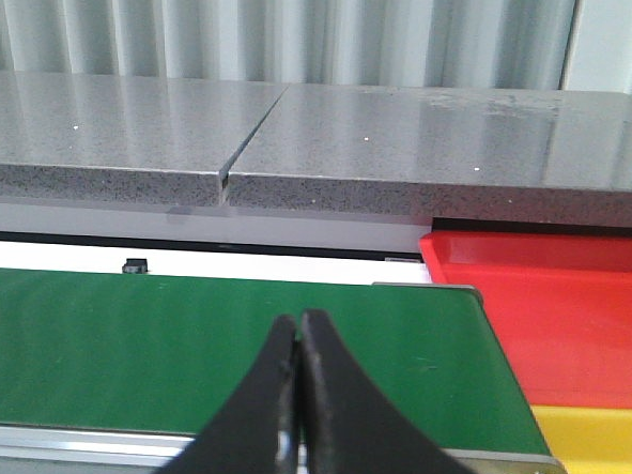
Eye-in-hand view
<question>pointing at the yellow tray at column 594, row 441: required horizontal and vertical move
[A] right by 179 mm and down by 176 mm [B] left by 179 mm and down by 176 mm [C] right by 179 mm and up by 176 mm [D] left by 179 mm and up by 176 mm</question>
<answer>[A]</answer>
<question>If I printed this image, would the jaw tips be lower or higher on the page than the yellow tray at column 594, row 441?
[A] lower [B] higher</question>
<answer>[B]</answer>
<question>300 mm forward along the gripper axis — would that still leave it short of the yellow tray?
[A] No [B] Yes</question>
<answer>[A]</answer>
